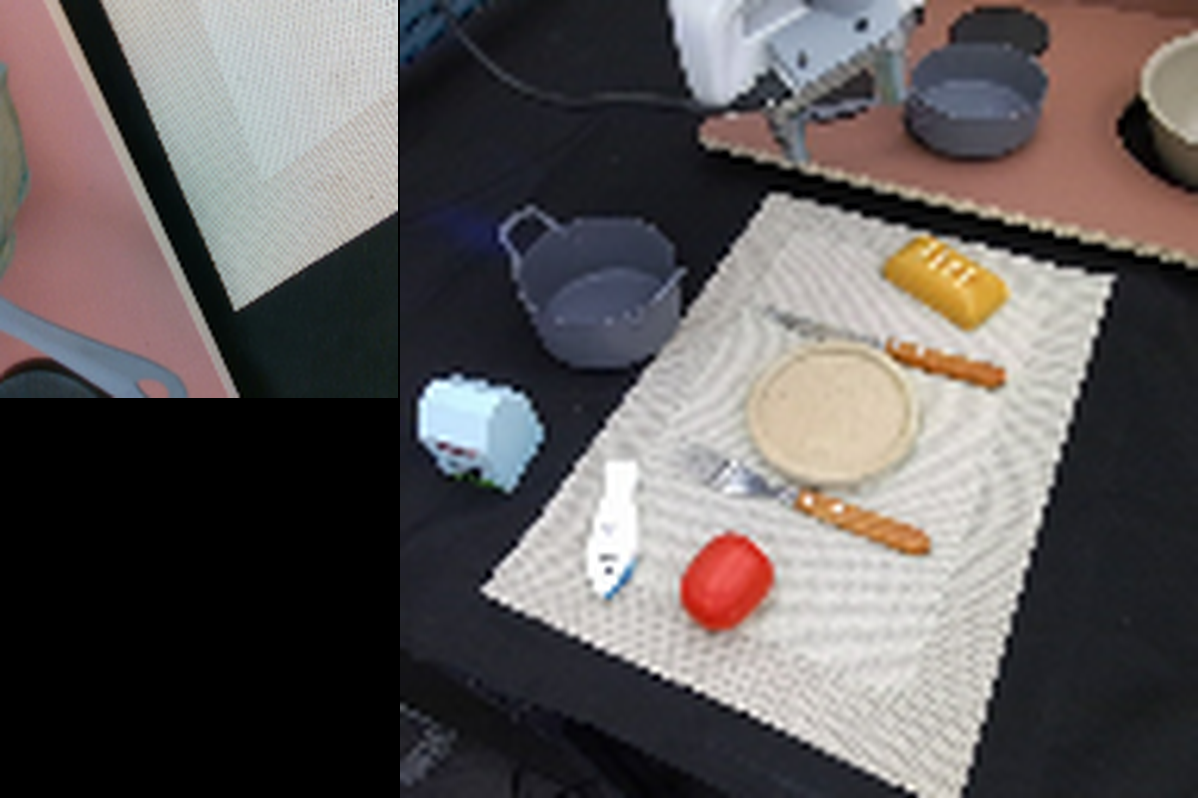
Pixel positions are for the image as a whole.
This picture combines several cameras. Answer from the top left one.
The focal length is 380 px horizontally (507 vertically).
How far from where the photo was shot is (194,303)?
0.19 metres

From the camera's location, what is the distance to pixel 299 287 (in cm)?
21.7

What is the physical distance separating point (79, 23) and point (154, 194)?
0.237ft

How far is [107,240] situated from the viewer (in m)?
0.19

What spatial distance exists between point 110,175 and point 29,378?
9.6 cm

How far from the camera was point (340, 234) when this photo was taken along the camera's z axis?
0.691ft

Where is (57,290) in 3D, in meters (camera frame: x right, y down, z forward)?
(-0.072, 0.034, 0.195)

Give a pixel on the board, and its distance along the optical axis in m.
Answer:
[94, 234], 0.185 m

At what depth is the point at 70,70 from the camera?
166mm

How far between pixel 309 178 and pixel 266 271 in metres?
0.05

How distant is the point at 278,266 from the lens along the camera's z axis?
21.4cm

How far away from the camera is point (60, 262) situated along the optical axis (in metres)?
0.19

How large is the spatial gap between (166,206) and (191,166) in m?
0.02

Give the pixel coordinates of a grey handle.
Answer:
(85, 355)

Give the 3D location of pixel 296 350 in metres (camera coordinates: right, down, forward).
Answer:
(0.059, 0.066, 0.228)

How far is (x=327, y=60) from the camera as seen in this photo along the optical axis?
19.1 centimetres
